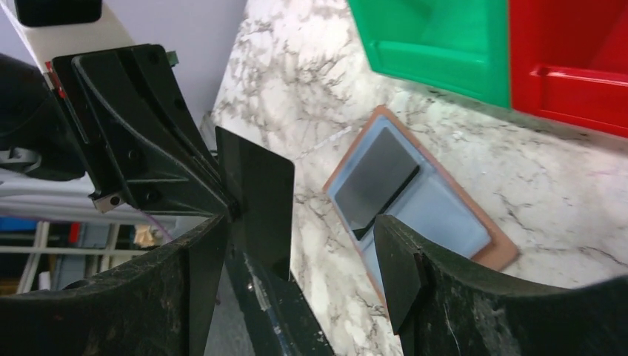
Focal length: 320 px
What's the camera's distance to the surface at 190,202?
7.9 inches
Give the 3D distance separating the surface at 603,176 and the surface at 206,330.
7.6 inches
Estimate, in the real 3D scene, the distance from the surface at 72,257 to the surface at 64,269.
3.8 inches
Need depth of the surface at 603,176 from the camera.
6.1 inches
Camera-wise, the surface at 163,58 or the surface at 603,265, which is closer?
the surface at 603,265
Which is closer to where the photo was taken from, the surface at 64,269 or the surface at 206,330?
the surface at 206,330
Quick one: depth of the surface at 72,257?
87.8 inches
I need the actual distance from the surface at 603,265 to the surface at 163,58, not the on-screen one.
10.5 inches
